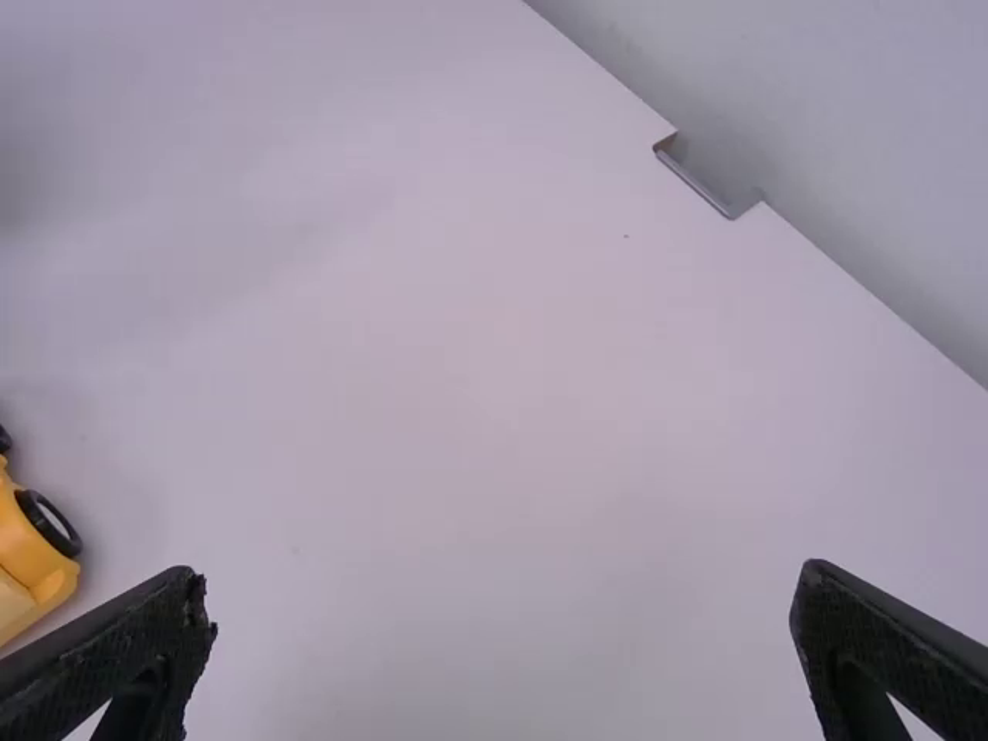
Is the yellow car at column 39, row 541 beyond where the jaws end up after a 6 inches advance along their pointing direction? No
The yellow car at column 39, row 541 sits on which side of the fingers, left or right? Hmm, left.
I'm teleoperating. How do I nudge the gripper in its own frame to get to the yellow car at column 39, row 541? Shift 5.7 inches left, 2.2 inches down and 3.0 inches forward.
